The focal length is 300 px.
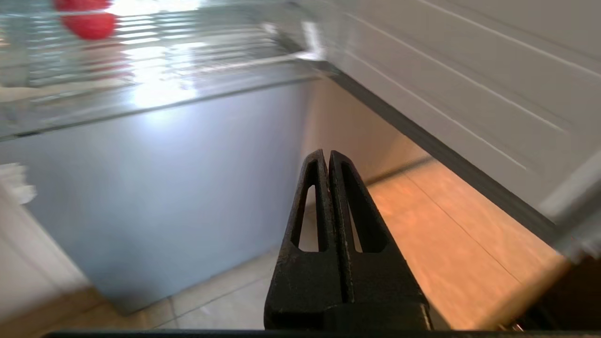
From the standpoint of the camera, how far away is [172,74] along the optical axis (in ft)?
1.681

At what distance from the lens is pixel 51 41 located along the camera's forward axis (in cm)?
43.4

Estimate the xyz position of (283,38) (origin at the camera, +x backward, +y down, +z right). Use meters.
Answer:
(-0.587, -0.257, -0.035)

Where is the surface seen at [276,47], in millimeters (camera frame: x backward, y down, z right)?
(-591, -242, -49)

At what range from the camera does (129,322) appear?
957 mm

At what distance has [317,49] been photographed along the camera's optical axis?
1.981ft

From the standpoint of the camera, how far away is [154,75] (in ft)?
1.643

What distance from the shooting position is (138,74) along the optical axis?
48.9 centimetres

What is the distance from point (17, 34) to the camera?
16.44 inches

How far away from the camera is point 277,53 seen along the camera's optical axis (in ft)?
1.931

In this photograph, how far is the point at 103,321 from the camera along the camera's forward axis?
37.26 inches

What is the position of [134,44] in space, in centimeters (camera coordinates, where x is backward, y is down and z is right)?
(-47.1, -19.8, -26.2)
